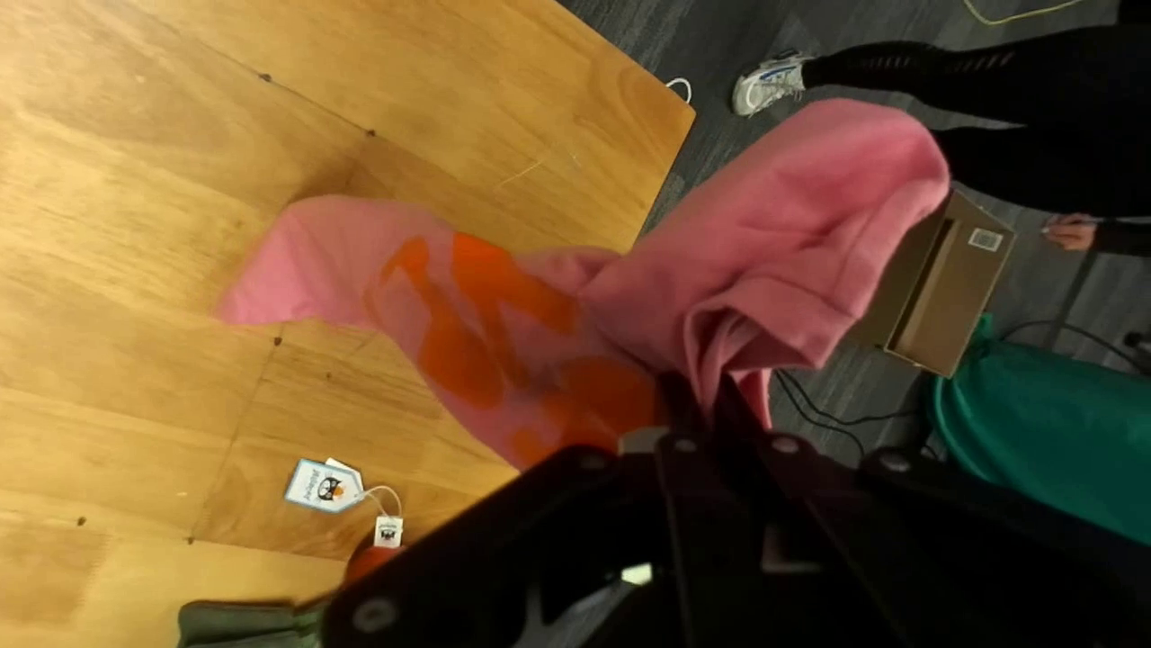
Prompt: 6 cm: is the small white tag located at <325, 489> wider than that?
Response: No.

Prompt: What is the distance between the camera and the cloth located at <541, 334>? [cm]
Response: The cloth located at <541, 334> sits 18.1 cm from the camera.

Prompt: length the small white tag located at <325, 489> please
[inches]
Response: At its longest, the small white tag located at <325, 489> measures roughly 2.1 in.

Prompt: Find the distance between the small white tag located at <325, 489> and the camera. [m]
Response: The small white tag located at <325, 489> is at a depth of 0.486 m.

